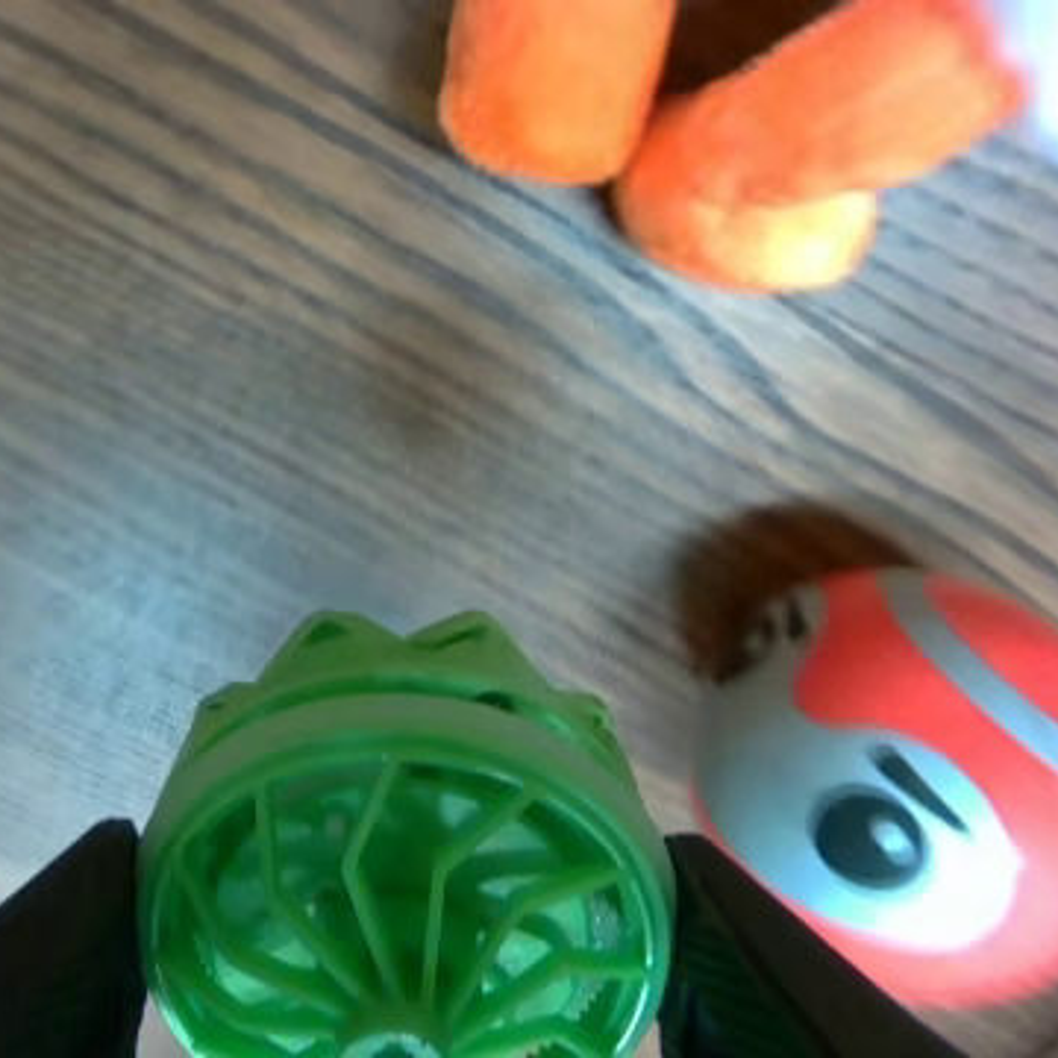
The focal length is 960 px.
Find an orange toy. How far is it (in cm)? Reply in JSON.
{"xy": [762, 160], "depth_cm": 9.8}
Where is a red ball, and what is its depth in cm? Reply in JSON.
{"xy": [924, 792], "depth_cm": 11.2}
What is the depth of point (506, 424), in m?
0.147
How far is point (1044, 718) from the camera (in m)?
0.113
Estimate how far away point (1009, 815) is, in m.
0.110
